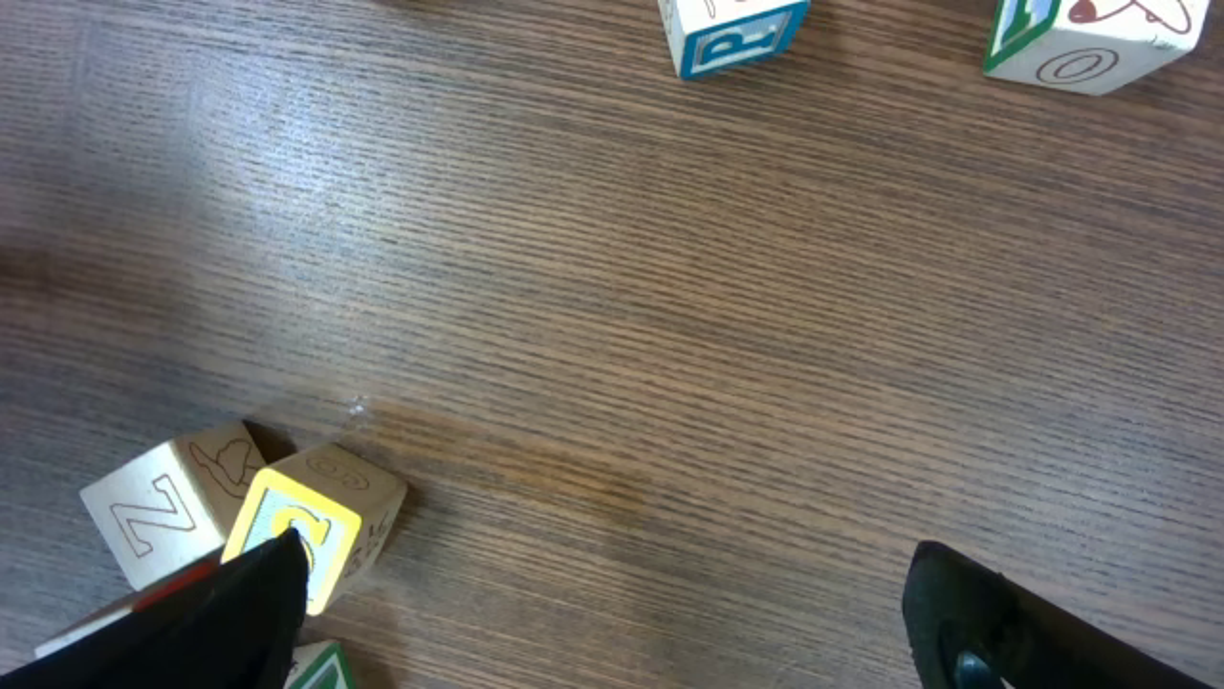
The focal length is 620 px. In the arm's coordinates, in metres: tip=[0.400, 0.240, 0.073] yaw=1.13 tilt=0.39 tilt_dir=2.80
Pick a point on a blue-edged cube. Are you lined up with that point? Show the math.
Blue-edged cube: at (733, 31)
Going straight down, the gripper lands at: (617, 454)
Gap right in the picture ≈ 0.026 m
Gap up in the picture ≈ 0.106 m
Picture right, in the arm's axes = (cos(yaw), sin(yaw)) = (cos(1.13), sin(1.13)) = (0.427, 0.904)
Picture up, in the arm's axes = (-sin(yaw), cos(yaw)) = (-0.904, 0.427)
Move = gap right × picture right + gap up × picture up = 0.026 × (0.427, 0.904) + 0.106 × (-0.904, 0.427) = (-0.085, 0.069) m
Target = tip + move = (0.400, 0.240) + (-0.085, 0.069) = (0.315, 0.309) m
Distance to move = √((-0.085)² + 0.069²) = 0.109 m
Lined up (within 0.02 m)? 0.109 ≥ 0.02, so no
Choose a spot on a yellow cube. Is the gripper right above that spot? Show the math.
Yellow cube: at (314, 527)
Going straight down, the gripper lands at: (617, 454)
Gap right in the picture ≈ -0.074 m
Gap up in the picture ≈ -0.014 m
Picture right, in the arm's axes = (cos(yaw), sin(yaw)) = (cos(1.13), sin(1.13)) = (0.427, 0.904)
Picture up, in the arm's axes = (-sin(yaw), cos(yaw)) = (-0.904, 0.427)
Move = gap right × picture right + gap up × picture up = -0.074 × (0.427, 0.904) + (-0.014) × (-0.904, 0.427) = (-0.019, -0.073) m
Target = tip + move = (0.400, 0.240) + (-0.019, -0.073) = (0.381, 0.167) m
Distance to move = √((-0.019)² + (-0.073)²) = 0.075 m
Lined up (within 0.02 m)? 0.075 ≥ 0.02, so no
